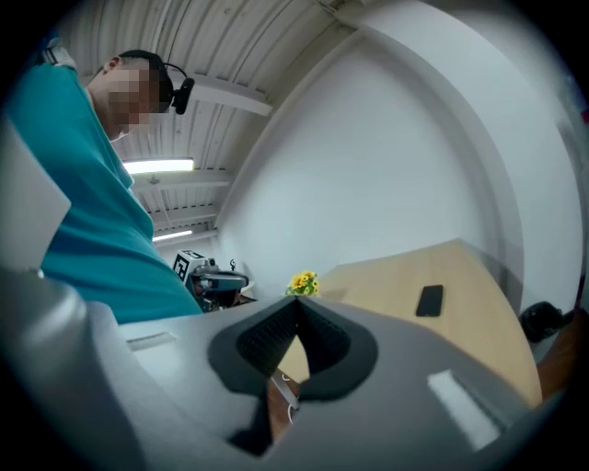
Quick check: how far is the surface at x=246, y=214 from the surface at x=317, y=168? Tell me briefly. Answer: Approximately 6ft.
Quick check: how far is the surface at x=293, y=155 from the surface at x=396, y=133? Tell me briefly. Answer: Approximately 3ft.
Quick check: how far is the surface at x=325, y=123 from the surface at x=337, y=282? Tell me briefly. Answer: Approximately 4ft.
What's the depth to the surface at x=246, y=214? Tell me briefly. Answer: Somewhere near 8ft.
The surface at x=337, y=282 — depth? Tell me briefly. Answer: Its depth is about 3ft.
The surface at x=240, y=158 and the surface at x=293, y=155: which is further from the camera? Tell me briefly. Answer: It would be the surface at x=240, y=158.
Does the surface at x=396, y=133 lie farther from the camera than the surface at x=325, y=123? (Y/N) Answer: N
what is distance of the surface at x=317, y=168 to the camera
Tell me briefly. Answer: 4ft from the camera.
